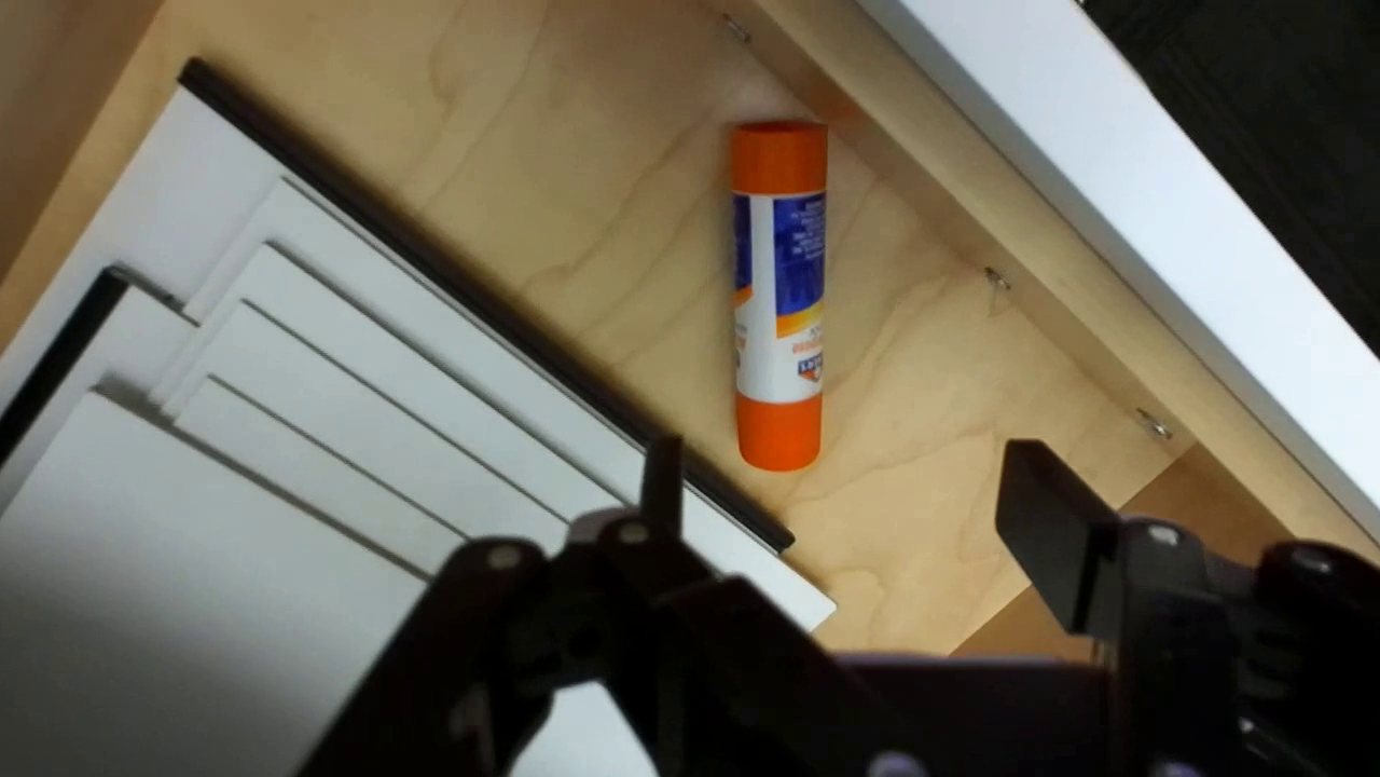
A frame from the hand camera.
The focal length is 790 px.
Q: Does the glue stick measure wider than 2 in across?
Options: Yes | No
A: No
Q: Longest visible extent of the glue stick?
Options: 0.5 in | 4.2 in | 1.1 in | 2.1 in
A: 4.2 in
